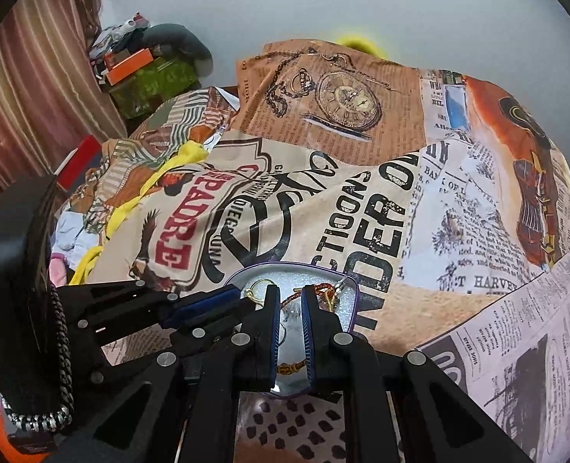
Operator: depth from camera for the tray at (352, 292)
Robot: Roughly 15.2 cm
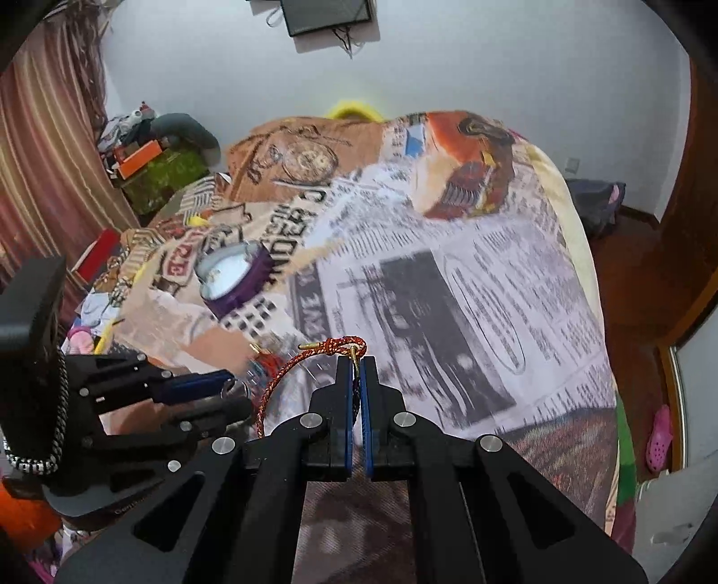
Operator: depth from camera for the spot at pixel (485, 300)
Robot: Roughly 22.0 cm
